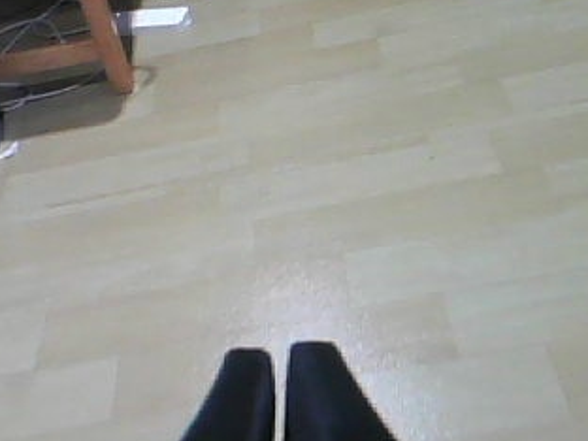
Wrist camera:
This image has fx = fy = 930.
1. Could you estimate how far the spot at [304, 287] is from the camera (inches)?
The spot at [304, 287] has a depth from the camera of 55.7 inches.
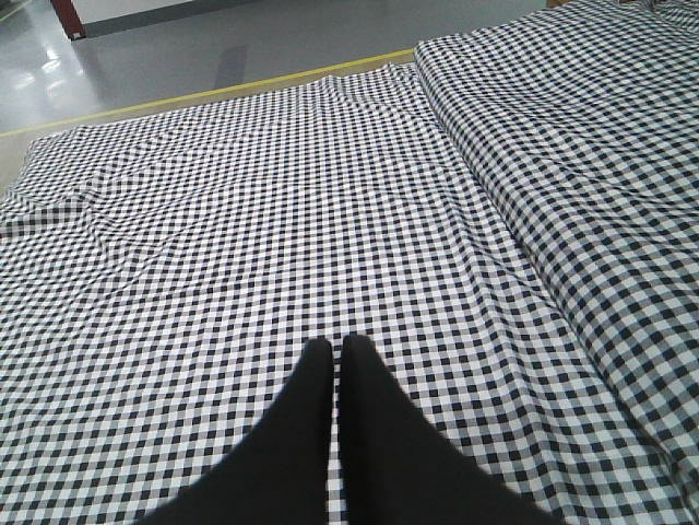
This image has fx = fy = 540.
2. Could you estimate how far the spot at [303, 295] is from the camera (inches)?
The spot at [303, 295] has a depth from the camera of 30.4 inches.
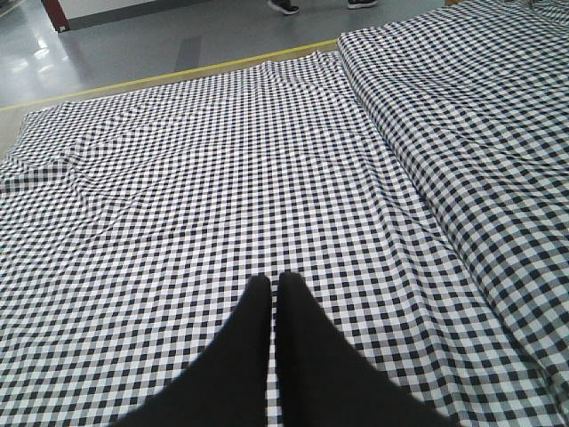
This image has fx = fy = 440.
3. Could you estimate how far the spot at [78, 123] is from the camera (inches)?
The spot at [78, 123] has a depth from the camera of 52.6 inches.
